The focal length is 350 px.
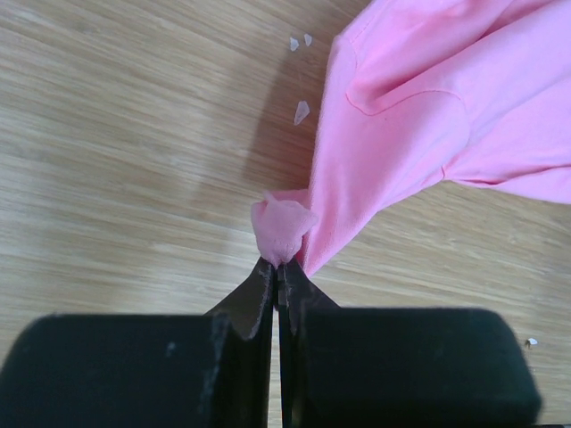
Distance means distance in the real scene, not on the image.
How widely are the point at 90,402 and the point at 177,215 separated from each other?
184mm

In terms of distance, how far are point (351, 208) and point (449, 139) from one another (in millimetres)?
81

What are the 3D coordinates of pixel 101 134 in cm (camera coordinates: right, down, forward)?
(-9.8, -4.4, 18.5)

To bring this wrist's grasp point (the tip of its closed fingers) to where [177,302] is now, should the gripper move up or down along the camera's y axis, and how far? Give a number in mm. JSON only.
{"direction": "down", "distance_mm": 35}

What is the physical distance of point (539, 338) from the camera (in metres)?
0.36

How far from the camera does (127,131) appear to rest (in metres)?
0.19

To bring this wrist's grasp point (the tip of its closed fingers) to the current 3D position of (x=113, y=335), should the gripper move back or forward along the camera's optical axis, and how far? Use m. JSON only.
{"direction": "back", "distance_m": 0.116}

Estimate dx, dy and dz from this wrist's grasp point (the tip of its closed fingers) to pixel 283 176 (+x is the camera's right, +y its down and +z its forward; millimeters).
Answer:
(1, -44, 79)

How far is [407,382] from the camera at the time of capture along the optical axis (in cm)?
3.1

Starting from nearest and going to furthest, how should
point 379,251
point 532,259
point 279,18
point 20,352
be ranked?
point 20,352 → point 279,18 → point 379,251 → point 532,259

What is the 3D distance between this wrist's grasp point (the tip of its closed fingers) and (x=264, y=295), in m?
0.05

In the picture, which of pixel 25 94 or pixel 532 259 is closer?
pixel 25 94

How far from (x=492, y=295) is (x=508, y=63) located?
0.20 m

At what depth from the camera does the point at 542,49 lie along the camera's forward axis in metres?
0.23

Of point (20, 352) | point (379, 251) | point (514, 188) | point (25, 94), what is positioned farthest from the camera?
point (514, 188)

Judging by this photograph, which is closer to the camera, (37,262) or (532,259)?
(37,262)

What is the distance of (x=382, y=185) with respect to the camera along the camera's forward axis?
210 millimetres

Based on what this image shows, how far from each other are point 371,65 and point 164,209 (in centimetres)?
15.8

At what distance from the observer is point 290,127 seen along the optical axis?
22.4 cm

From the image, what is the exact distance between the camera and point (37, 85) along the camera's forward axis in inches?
6.73

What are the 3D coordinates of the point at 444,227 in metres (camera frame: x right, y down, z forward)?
(0.131, 0.010, 0.289)

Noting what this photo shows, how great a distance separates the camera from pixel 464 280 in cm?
30.8

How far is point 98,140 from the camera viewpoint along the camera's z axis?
0.18 metres

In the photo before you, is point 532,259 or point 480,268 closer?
point 480,268

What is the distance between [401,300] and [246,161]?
0.17 meters

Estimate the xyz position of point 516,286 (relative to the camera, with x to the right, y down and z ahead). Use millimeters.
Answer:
(223, 69, 337)

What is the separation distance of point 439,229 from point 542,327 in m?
0.19
